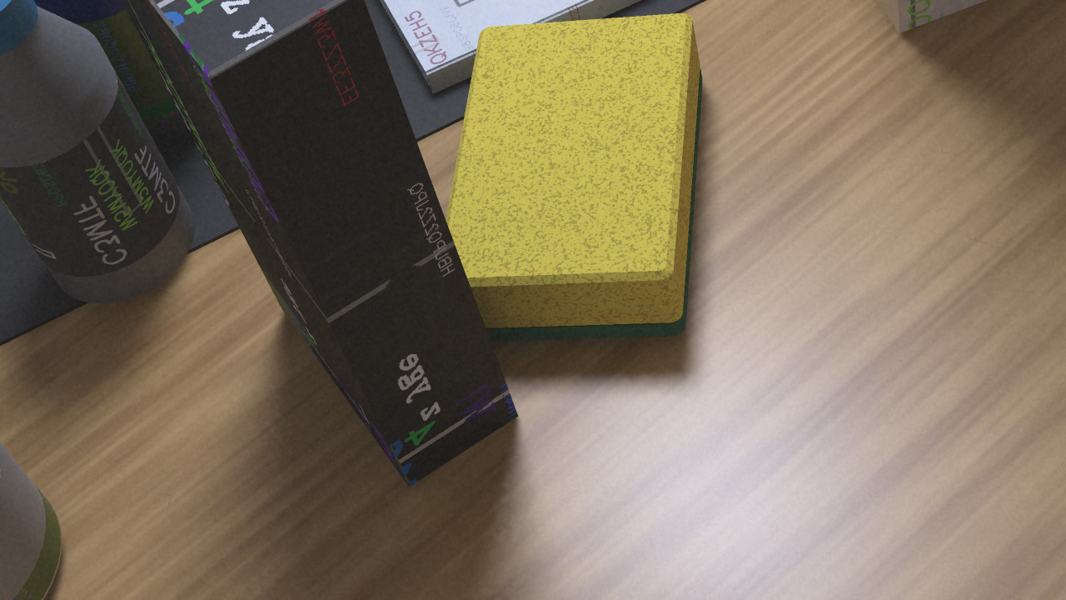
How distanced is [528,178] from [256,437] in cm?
11.8

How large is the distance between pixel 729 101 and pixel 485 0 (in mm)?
101

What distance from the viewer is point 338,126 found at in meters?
0.40

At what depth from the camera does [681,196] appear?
52.1 centimetres

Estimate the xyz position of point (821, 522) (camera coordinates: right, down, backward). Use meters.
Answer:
(0.081, 0.062, -0.473)

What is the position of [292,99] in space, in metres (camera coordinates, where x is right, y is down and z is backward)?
(-0.055, -0.046, -0.389)

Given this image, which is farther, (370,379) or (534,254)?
(534,254)

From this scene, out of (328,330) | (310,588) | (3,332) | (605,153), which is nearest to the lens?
(328,330)

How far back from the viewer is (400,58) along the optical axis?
0.62 m

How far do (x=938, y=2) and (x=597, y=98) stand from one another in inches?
4.97

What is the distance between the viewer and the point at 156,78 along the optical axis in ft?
1.95

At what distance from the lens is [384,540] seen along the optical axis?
19.59 inches

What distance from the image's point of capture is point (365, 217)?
42.5cm

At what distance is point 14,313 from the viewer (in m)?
0.58

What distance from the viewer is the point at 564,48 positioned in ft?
1.84

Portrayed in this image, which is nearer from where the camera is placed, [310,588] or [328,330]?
[328,330]

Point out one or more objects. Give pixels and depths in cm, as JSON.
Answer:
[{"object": "sponge", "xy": [580, 177], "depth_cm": 52.5}]
